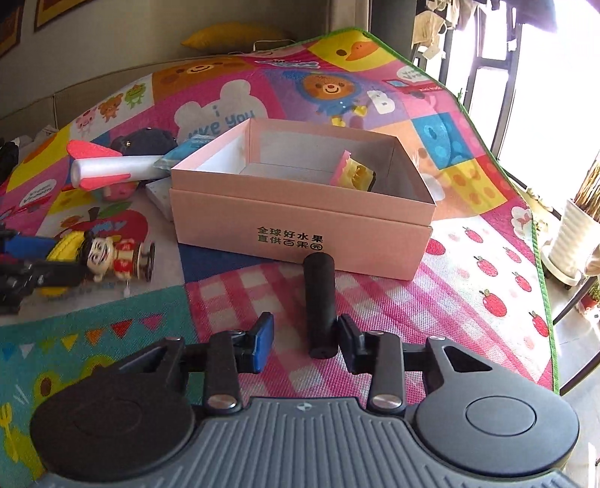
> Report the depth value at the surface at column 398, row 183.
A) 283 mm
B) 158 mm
A
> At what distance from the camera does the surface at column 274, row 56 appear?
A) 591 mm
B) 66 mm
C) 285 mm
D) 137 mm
A
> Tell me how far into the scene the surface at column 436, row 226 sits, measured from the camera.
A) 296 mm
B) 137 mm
A
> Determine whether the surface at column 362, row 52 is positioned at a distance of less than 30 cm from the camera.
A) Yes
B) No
B
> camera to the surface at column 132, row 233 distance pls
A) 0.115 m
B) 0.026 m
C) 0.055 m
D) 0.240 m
D
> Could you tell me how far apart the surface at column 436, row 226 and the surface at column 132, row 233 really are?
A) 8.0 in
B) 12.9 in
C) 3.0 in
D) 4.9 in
B
